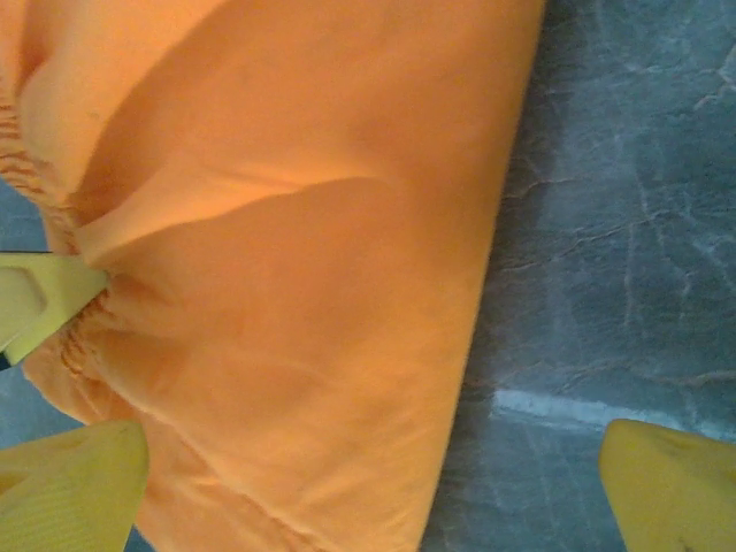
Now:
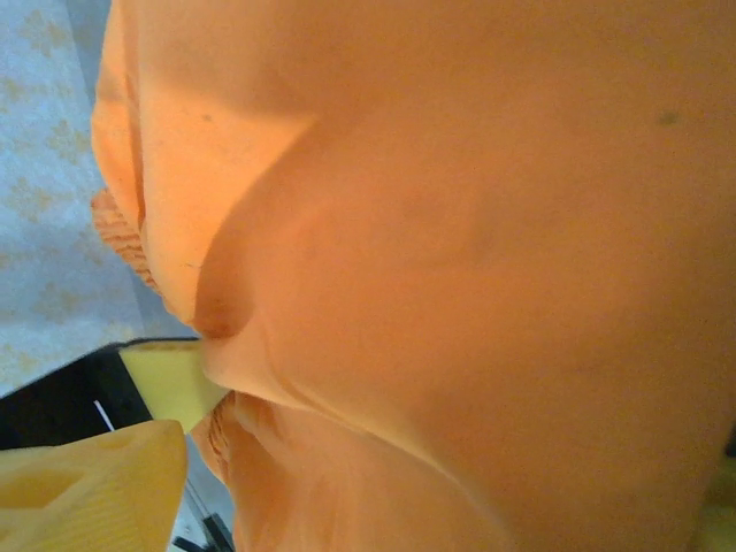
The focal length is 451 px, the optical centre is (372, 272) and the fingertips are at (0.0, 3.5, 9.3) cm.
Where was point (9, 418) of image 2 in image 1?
out of view
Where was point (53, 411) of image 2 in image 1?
out of view
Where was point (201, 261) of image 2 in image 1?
[109, 114]
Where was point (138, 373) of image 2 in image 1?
out of view
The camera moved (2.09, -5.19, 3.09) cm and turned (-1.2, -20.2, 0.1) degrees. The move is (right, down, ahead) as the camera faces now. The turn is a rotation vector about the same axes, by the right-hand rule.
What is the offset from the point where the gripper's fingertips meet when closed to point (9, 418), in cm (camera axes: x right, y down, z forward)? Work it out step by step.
Same point in image 1: out of view, so can't triangulate
Depth by eye ≈ 17.9 cm
Right of the camera ≈ -14.6 cm
Down from the camera ≈ 5.9 cm
Offset = (right, down, depth) - fingertips = (-14.6, 5.9, 17.9) - (0.0, 3.5, 9.3) = (-14.6, 2.4, 8.6) cm
Between the fingers? no
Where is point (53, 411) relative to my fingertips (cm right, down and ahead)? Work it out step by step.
Same point in image 1: out of view, so can't triangulate
Depth by eye ≈ 19.9 cm
Right of the camera ≈ -14.3 cm
Down from the camera ≈ 6.2 cm
Offset = (right, down, depth) - fingertips = (-14.3, 6.2, 19.9) - (0.0, 3.5, 9.3) = (-14.3, 2.7, 10.6) cm
Between the fingers? no
